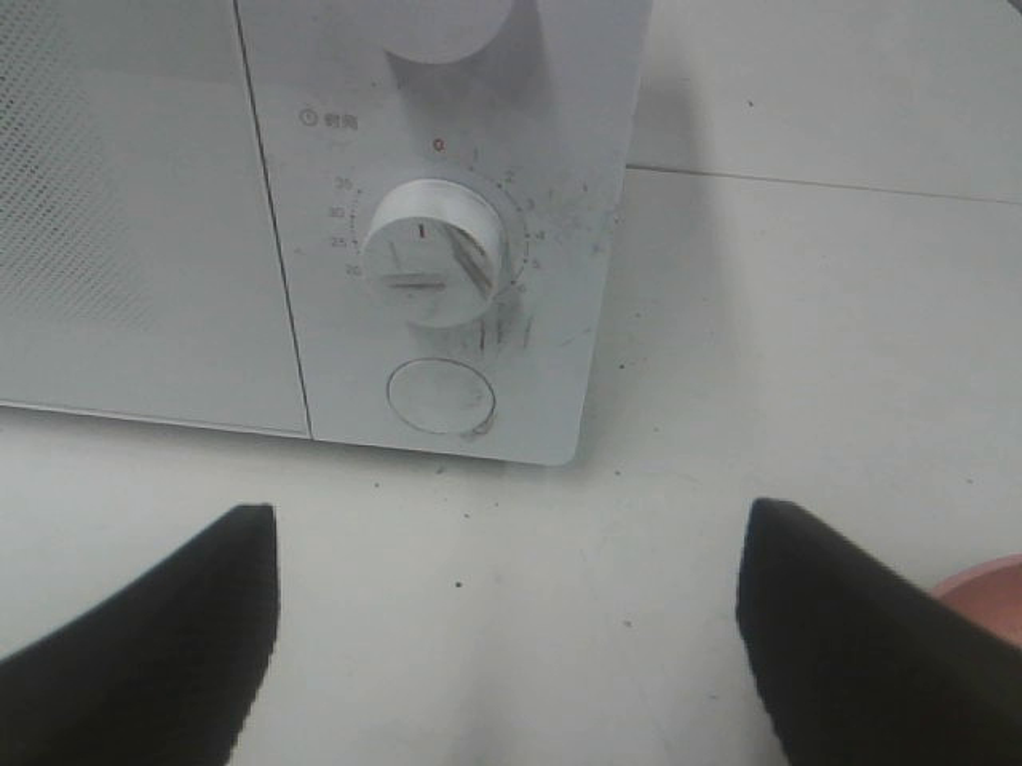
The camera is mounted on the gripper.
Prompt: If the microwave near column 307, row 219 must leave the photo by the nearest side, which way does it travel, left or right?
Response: left

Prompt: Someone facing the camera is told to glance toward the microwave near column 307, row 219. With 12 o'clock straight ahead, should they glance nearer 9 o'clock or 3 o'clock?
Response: 3 o'clock

